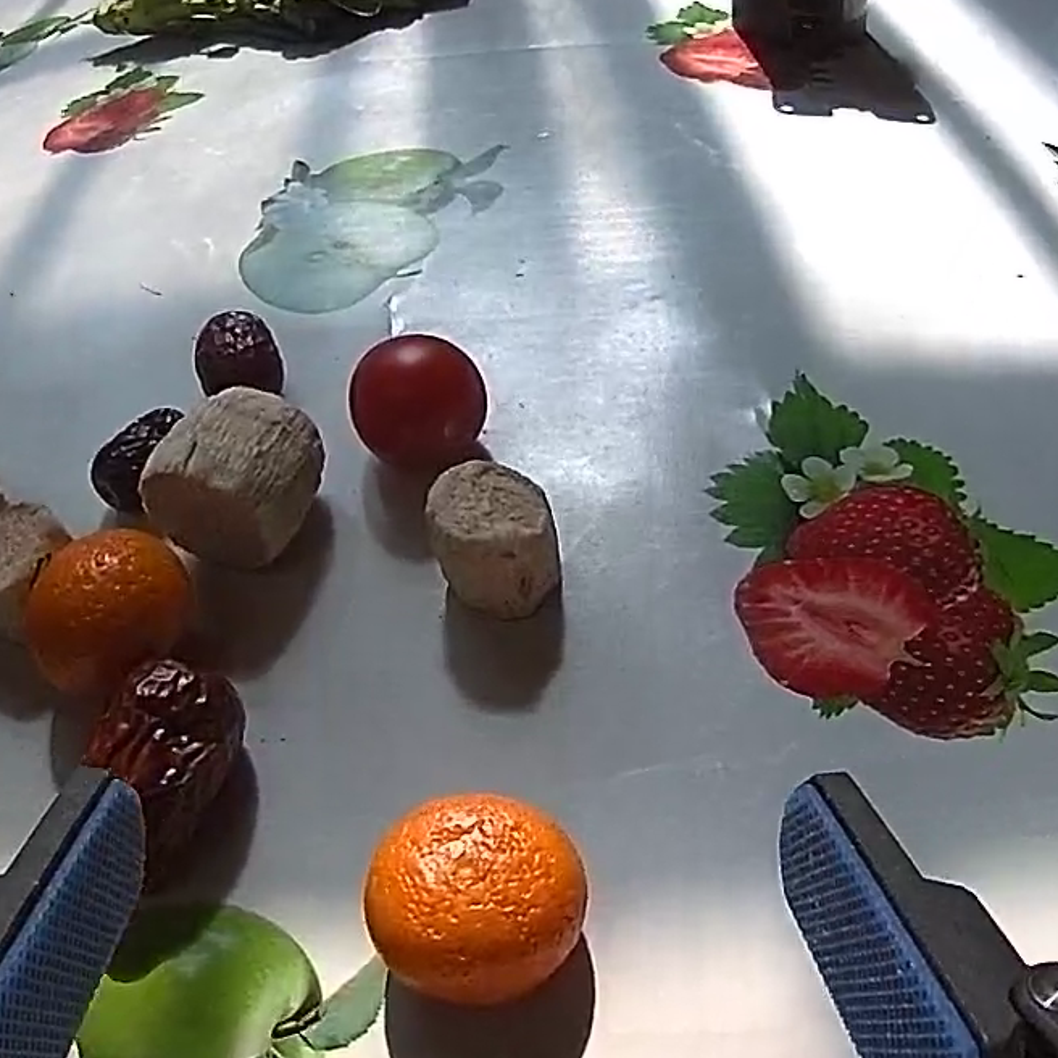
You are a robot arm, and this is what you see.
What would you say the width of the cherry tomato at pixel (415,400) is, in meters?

The cherry tomato at pixel (415,400): about 0.030 meters.

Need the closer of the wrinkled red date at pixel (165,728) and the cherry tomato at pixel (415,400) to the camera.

Looks like the wrinkled red date.

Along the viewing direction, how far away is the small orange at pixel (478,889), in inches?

It's about 5.3 inches away.

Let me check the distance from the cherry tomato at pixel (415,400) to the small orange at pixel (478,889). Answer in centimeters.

I'd say 10.8 centimeters.

